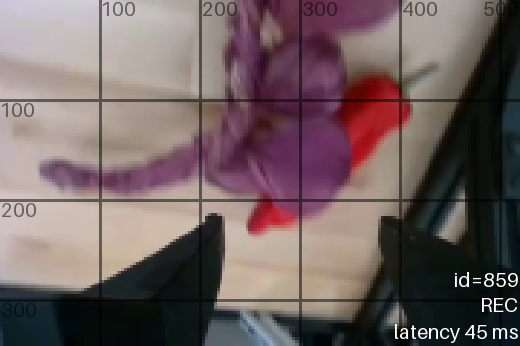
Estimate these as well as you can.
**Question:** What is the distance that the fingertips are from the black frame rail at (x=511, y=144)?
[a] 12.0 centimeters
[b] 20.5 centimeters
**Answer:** a

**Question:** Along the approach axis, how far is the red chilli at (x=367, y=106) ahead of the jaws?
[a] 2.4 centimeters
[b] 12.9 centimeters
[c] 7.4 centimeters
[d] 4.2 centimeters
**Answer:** c

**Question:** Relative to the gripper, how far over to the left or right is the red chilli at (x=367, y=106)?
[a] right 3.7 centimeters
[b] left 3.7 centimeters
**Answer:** a

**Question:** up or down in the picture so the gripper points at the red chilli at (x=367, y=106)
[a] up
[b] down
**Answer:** a

